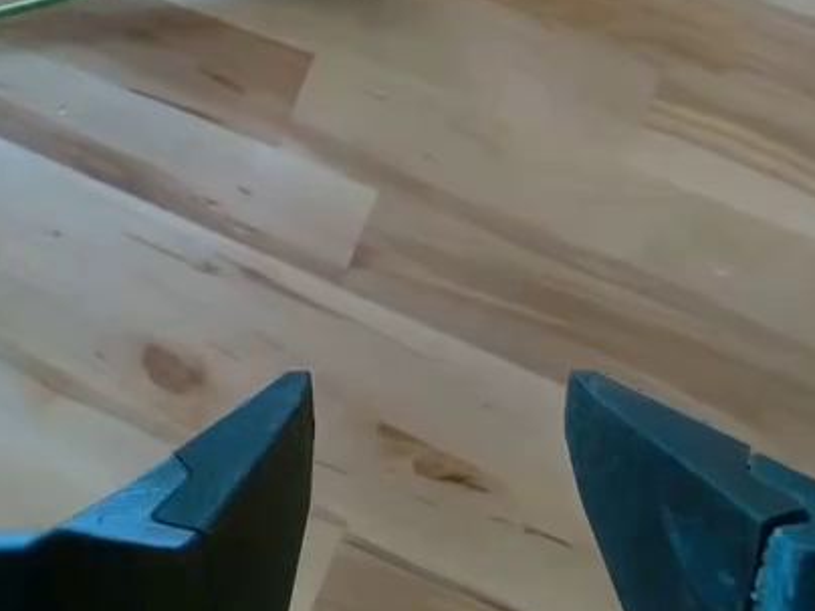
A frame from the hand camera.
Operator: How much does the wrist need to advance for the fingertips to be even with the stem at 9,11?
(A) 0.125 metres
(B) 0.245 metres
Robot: (B)
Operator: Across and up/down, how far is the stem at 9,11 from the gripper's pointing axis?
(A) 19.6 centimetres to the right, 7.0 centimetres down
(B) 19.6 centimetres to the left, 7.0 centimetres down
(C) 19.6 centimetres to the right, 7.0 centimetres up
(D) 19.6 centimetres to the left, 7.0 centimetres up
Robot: (D)
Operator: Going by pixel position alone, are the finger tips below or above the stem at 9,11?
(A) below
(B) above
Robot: (A)
